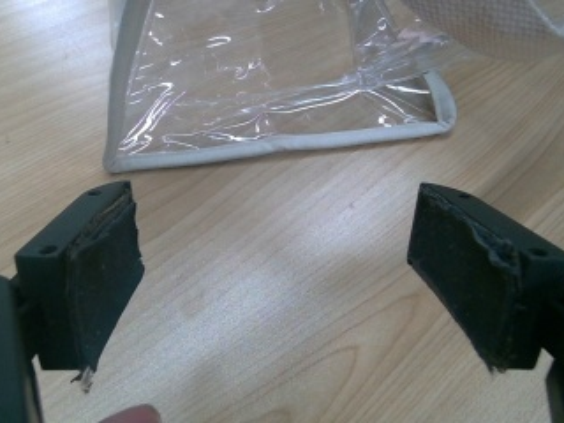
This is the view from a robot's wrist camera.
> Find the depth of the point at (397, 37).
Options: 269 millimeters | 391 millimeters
269 millimeters
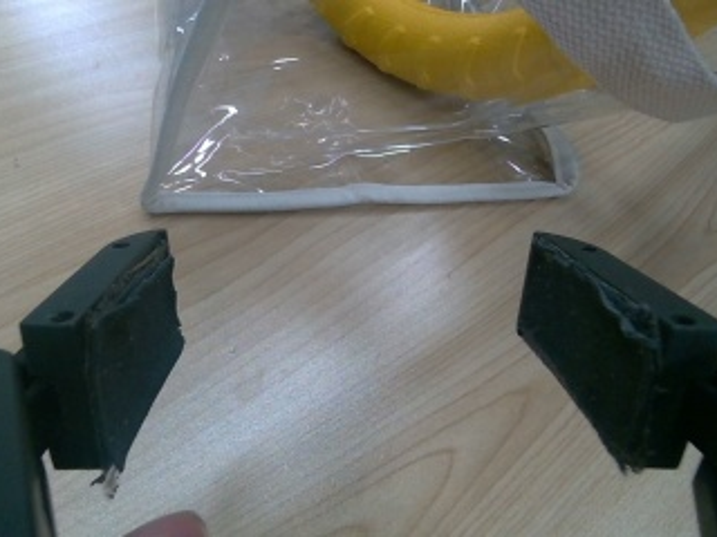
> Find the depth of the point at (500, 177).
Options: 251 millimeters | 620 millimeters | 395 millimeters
251 millimeters
